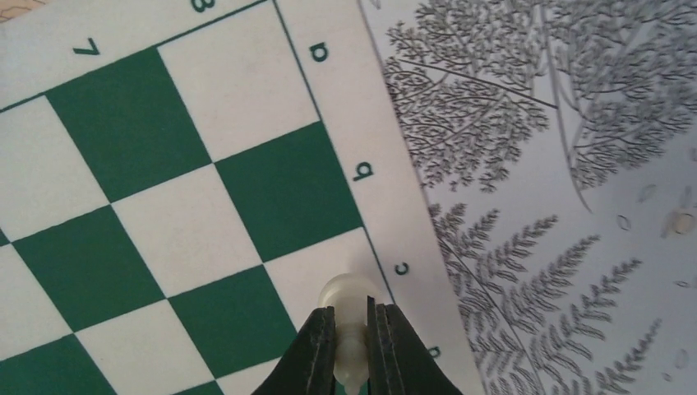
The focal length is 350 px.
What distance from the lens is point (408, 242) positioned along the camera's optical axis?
120 mm

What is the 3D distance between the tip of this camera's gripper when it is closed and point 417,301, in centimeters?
3.8

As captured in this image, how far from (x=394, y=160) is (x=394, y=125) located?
11mm

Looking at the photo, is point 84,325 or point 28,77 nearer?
point 28,77

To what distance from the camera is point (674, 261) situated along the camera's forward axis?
0.127 metres

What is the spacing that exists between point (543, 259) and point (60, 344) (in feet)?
0.578

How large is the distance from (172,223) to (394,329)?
0.081 meters

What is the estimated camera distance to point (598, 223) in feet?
0.400

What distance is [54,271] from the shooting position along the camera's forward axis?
0.119m

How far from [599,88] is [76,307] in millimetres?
189

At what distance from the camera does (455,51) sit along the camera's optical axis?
0.106m

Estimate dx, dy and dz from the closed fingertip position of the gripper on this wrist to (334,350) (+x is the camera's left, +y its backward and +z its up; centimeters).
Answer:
(0.6, 1.1, -0.2)

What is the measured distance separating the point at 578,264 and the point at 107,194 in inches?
6.41

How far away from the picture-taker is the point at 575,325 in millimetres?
133

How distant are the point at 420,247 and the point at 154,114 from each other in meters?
0.095

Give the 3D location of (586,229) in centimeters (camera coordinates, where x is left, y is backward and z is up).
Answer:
(-8.3, -12.2, -1.0)

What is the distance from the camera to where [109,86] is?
4.10 inches

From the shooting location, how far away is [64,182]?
0.364 ft

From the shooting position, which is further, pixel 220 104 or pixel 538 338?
pixel 538 338

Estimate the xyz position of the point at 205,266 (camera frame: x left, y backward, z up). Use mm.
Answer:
(50, -120, -22)

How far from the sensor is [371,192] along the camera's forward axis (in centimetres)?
11.5

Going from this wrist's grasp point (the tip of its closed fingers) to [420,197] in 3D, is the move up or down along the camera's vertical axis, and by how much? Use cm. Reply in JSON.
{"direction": "up", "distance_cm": 3.5}

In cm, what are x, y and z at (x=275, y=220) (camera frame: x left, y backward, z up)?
(2.5, -11.7, -0.6)

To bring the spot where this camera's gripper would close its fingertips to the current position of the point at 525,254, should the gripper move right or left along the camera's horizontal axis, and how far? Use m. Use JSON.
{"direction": "right", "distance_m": 0.060}
